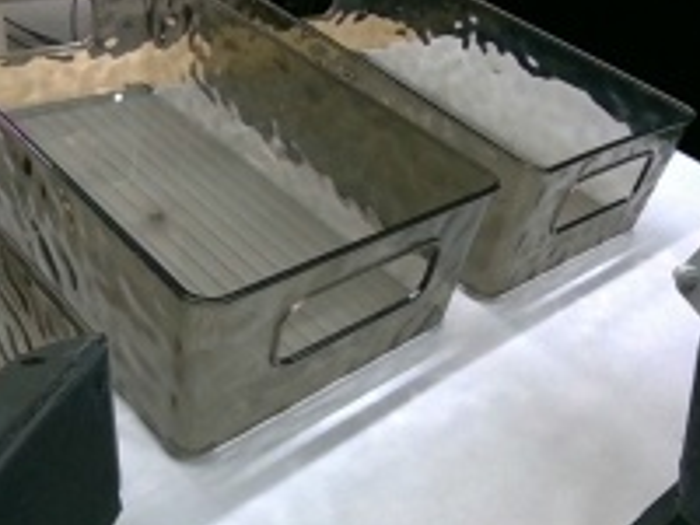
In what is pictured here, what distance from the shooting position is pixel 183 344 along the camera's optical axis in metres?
0.23

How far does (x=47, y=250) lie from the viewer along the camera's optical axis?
28.4 centimetres

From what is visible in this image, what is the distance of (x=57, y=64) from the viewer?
434 mm

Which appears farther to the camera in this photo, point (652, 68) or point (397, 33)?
point (652, 68)

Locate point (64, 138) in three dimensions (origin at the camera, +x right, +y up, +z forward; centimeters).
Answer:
(-15.3, 6.6, 41.2)

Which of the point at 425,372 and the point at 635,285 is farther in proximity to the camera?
the point at 635,285

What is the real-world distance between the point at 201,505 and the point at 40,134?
24.9cm

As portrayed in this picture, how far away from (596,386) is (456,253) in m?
0.09

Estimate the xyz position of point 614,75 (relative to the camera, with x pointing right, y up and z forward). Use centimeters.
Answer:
(15.4, 10.8, 45.2)

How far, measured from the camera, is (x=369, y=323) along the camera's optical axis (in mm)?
296

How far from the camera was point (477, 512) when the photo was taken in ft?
0.89

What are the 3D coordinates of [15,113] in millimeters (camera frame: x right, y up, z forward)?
(-183, 81, 421)

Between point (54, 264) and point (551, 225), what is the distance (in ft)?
0.74

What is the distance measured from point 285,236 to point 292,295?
0.14m

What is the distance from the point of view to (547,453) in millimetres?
303

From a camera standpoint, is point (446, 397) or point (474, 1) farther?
point (474, 1)

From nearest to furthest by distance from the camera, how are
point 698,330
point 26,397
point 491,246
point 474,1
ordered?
1. point 26,397
2. point 491,246
3. point 698,330
4. point 474,1

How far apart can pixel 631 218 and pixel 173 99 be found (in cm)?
28.0

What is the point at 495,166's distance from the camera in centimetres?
34.0

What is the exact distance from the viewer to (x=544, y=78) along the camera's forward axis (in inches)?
19.12

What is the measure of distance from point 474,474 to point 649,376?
0.12 m

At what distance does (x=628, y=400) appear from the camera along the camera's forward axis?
0.34m

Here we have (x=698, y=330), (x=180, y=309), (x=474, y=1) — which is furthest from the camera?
(x=474, y=1)
